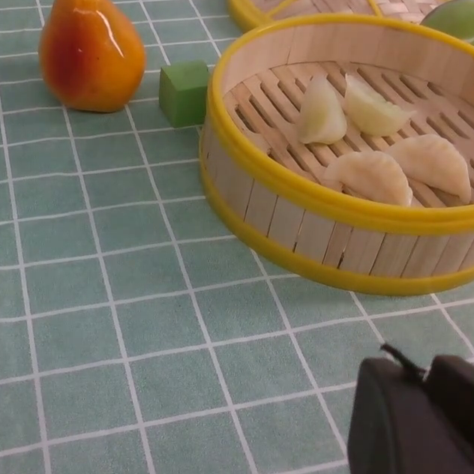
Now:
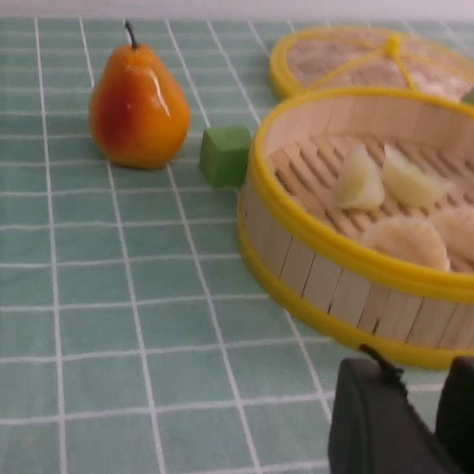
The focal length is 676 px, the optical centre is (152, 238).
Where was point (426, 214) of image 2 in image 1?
[389, 144]
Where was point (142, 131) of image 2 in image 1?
[97, 74]
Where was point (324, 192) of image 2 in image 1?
[286, 126]
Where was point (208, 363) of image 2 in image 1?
[177, 309]
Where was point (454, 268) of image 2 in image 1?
[417, 197]
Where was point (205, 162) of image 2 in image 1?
[164, 101]
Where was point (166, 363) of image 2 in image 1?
[136, 312]
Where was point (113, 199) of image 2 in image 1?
[72, 147]
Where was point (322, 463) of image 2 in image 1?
[294, 400]
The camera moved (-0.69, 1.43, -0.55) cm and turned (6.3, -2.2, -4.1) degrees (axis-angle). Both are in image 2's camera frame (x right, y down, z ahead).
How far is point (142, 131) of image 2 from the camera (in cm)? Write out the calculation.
Match in image 1: (97, 74)
Lens distortion: small
With the camera's turn undone = (97, 74) rotated by (-6.3, 2.2, 4.1) degrees = (133, 149)
Shift in y = 149 - 131 = 18 px
Pixels from centre = 149 - 238 = -89 px
Depth = (focal length * move down - pixels from centre * move ahead) / shift = (676 * 1.43 - (-89) * (-0.55)) / 18 = (966.68 - 48.95) / 18 = 917.73 / 18 = 51.0 cm
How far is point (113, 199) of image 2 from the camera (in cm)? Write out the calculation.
Match in image 1: (72, 147)
Lens distortion: small
With the camera's turn undone = (72, 147) rotated by (-6.3, 2.2, 4.1) degrees = (103, 218)
Shift in y = 218 - 199 = 19 px
Pixels from centre = 218 - 238 = -20 px
Depth = (focal length * move down - pixels from centre * move ahead) / shift = (676 * 1.43 - (-20) * (-0.55)) / 19 = (966.68 - 11) / 19 = 955.68 / 19 = 50.3 cm
